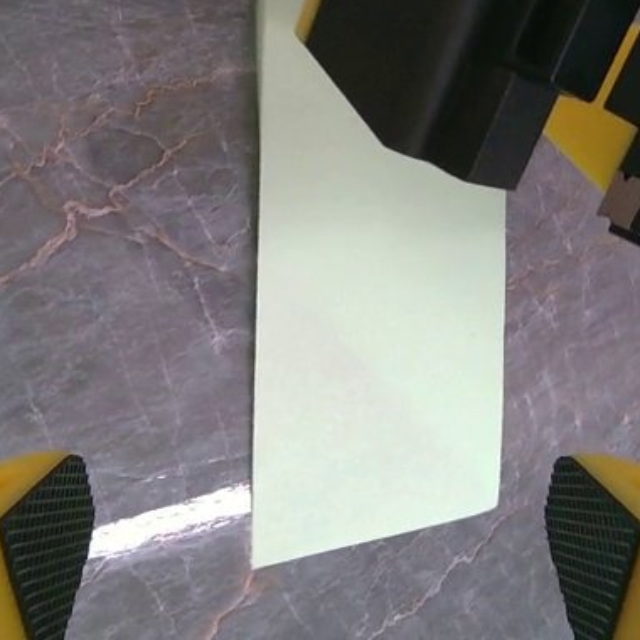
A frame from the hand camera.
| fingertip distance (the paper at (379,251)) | 0.13 m. |
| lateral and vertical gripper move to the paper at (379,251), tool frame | 0.02 m to the right, 0.03 m down. |
